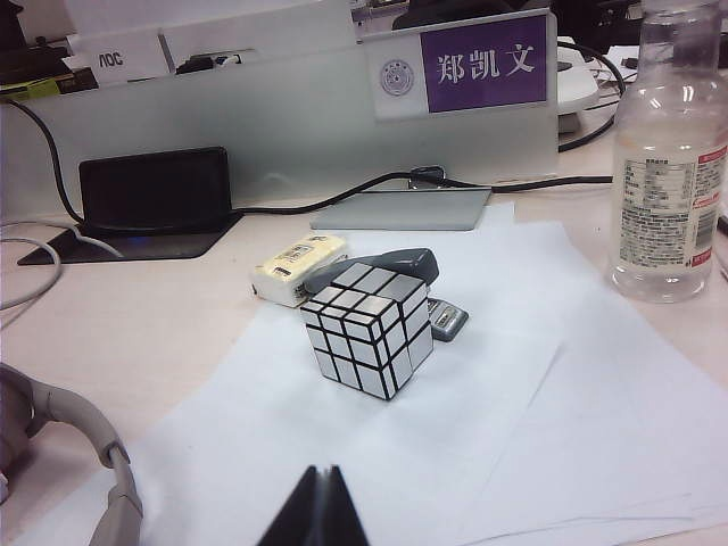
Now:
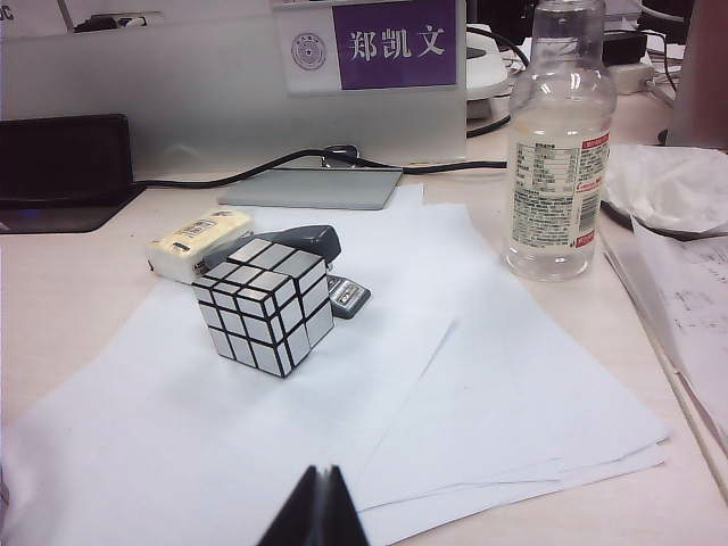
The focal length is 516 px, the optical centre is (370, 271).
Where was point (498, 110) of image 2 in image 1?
[588, 123]
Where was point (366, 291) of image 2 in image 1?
[464, 313]
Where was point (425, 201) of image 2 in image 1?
[518, 220]
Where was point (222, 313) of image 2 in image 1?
[329, 336]
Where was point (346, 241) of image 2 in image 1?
[442, 264]
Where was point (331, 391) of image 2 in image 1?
[437, 416]
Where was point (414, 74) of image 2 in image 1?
[503, 93]
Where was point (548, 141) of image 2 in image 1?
[661, 157]
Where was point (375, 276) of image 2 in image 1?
[472, 298]
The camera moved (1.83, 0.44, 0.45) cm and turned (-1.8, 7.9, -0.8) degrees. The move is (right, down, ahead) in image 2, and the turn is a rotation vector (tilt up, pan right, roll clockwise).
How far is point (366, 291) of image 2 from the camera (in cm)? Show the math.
Same point in image 1: (464, 313)
Lens distortion: small
Without the rotation = (464, 313) rotated by (1.8, -7.9, 0.8) degrees = (391, 297)
Disparity in x = 391 - 366 = 25 px
Pixels from centre = 391 - 370 = 21 px
Depth = (focal length * move right - pixels from centre * move ahead) / disparity = (516 * 1.83 - 21 * 0.45) / 25 = (944.28 - 9.45) / 25 = 934.83 / 25 = 37.4 cm
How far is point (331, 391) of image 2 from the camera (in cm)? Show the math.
Same point in image 1: (437, 416)
Lens distortion: small
Without the rotation = (437, 416) rotated by (1.8, -7.9, 0.8) degrees = (363, 398)
Disparity in x = 363 - 331 = 32 px
Pixels from centre = 363 - 370 = -7 px
Depth = (focal length * move right - pixels from centre * move ahead) / disparity = (516 * 1.83 - (-7) * 0.45) / 32 = (944.28 - (-3.15)) / 32 = 947.43 / 32 = 29.6 cm
